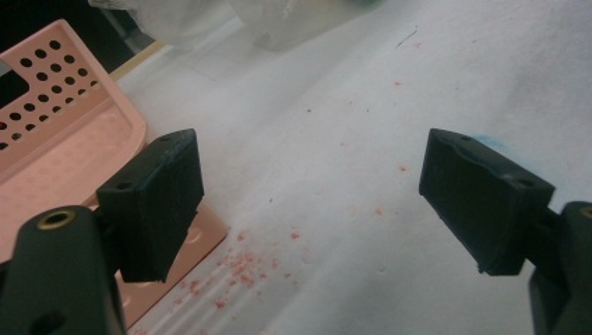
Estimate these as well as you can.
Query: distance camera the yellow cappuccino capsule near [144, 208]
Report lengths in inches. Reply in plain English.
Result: I don't see a yellow cappuccino capsule.
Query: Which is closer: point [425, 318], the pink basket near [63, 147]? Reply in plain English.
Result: Point [425, 318], it seems.
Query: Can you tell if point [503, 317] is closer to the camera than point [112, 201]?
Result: nope
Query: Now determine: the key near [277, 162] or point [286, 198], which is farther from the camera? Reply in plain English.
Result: I'd need a view that shows the key, and this one doesn't.
